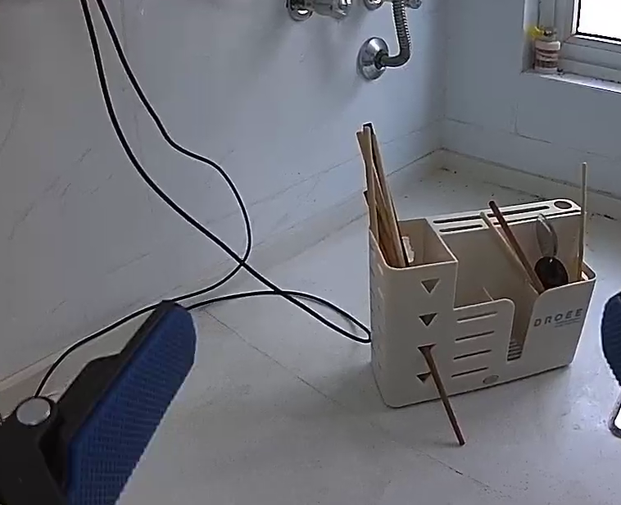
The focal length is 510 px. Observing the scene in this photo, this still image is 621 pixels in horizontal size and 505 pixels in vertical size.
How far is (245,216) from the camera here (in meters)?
0.65

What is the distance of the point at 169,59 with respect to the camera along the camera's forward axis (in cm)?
48.8

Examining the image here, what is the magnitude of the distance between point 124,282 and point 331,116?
36.5 centimetres

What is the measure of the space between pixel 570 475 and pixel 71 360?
0.52 m

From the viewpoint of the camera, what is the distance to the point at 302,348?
1.844 feet

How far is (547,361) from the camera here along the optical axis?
47.5 cm

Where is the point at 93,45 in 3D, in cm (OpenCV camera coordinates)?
(-20.2, -17.3, 39.5)

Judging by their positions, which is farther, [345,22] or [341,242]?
[341,242]

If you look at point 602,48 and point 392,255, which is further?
point 602,48

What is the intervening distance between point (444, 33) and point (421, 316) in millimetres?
613

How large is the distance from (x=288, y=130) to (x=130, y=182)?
23.0cm

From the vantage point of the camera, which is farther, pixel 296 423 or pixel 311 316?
pixel 311 316

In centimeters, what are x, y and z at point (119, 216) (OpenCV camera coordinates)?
(-20.8, -3.2, 51.9)

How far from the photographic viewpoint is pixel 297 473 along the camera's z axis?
424 millimetres

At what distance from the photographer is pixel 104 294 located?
0.54 meters

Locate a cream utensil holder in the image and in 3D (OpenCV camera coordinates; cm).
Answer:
(481, 313), at (14.7, 5.6, 42.2)

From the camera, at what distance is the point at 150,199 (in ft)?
1.77

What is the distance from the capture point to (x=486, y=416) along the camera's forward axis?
45.3 centimetres
